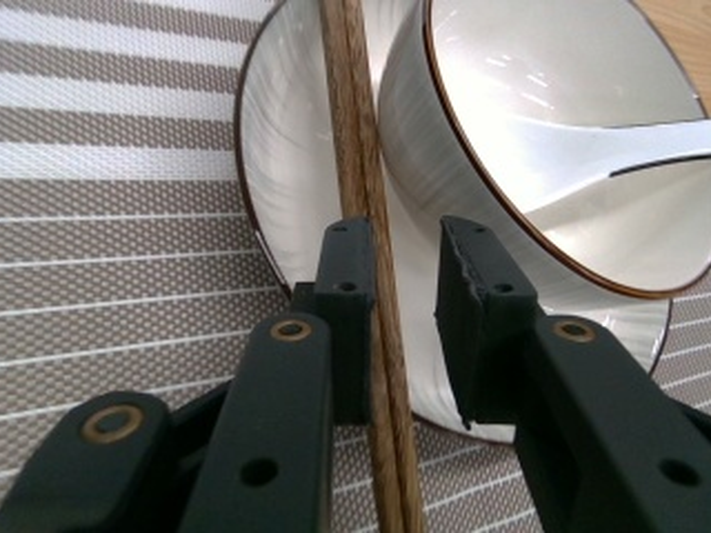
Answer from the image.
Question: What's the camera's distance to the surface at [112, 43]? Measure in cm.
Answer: 15.7

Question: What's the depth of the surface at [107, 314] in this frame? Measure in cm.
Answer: 13.3

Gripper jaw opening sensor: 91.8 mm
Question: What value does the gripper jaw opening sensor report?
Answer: It reports 91.8 mm.

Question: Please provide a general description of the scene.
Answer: A place setting is arranged on a striped mat, with a white plate, a bowl, a spoon and a pair of wooden chopsticks. The dark jaws of a gripper extend over the setting from the bottom of the view.

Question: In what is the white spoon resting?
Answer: The white spoon is resting in the white bowl with the brown rim.

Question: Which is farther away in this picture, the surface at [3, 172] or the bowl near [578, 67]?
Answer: bowl near [578, 67]

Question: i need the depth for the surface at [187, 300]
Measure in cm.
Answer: 14.2

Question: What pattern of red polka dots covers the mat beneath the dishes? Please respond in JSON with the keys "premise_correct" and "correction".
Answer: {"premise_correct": false, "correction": "The mat has grey-brown and white stripes, not red polka dots."}

